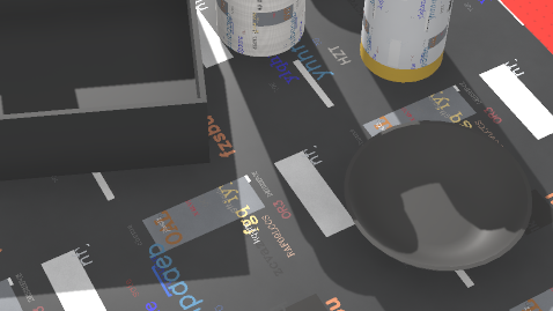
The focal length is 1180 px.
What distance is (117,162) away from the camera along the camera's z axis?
0.864 metres

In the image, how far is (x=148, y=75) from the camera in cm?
92.8

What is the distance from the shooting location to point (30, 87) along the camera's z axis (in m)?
0.918

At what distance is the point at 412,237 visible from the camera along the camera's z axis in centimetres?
83.4

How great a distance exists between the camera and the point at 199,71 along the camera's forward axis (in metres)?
0.843

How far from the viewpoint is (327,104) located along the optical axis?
915 millimetres

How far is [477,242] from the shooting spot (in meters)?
0.830
